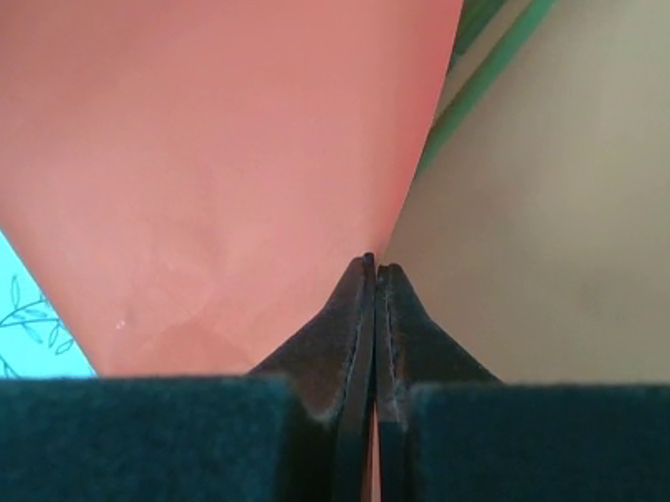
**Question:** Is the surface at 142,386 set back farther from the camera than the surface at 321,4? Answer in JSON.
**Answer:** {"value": false}

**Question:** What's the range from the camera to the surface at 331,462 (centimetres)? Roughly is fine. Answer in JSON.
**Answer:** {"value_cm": 5}

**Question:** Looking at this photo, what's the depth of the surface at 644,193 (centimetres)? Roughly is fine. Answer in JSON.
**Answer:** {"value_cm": 16}

